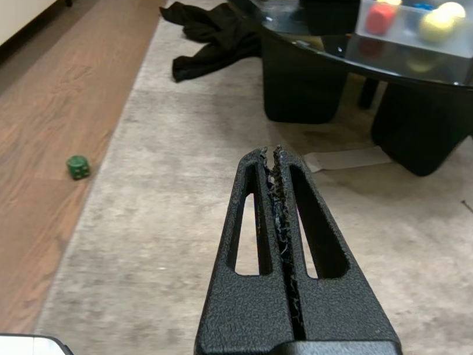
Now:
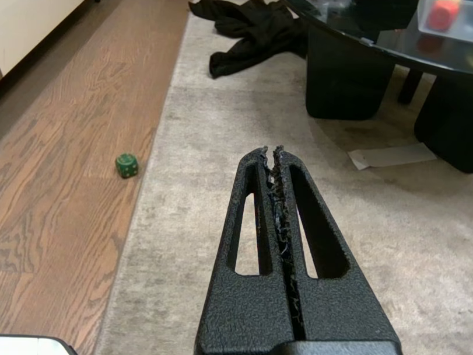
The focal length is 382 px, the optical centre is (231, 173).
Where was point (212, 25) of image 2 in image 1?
[181, 30]
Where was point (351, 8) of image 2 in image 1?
[298, 12]
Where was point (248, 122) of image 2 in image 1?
[206, 125]
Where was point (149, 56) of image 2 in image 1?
[115, 60]
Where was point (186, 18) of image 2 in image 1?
[156, 23]
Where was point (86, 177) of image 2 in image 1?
[36, 179]
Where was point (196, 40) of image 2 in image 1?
[164, 44]
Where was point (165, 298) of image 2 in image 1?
[102, 299]
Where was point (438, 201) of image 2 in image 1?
[388, 203]
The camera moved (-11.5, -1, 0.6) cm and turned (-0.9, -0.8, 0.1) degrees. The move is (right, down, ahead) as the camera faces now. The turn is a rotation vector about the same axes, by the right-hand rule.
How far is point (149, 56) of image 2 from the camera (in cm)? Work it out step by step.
Match in image 1: (115, 60)
Lens distortion: small
With the camera's turn undone = (115, 60) rotated by (0.9, 0.8, -0.1) degrees = (120, 54)
Parallax in x = 120 − 149 = -29 px
Pixels from centre = 120 − 231 = -111 px
Depth = (focal length × move right − pixels from centre × move ahead) ÷ parallax = (382 × (-11.5) − (-111) × 0.6) ÷ (-29) = (-4393 − (-66.6)) ÷ (-29) = -4326.4 ÷ (-29) = 149.2 cm
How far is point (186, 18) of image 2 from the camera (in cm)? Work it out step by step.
Match in image 1: (156, 23)
Lens distortion: small
With the camera's turn undone = (156, 23) rotated by (0.9, 0.8, -0.1) degrees = (161, 17)
Parallax in x = 161 − 186 = -25 px
Pixels from centre = 161 − 231 = -70 px
Depth = (focal length × move right − pixels from centre × move ahead) ÷ parallax = (382 × (-11.5) − (-70) × 0.6) ÷ (-25) = (-4393 − (-42)) ÷ (-25) = -4351 ÷ (-25) = 174.0 cm
